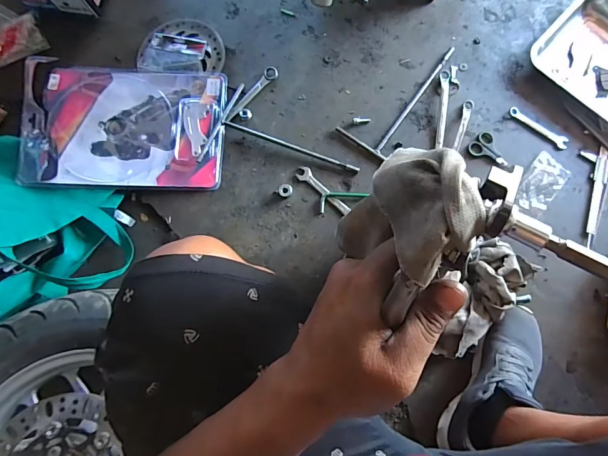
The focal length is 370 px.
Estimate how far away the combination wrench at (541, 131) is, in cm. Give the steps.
Edge pixels: (509, 109), (567, 147)
True span across the view ≈ 14.7 cm
Span in pixels = √((567 - 509)² + (147 - 109)²) = 69 px
Distance from the camera = focal length × true span / span in pixels = 370 × 14.7 / 69 = 78.8 cm
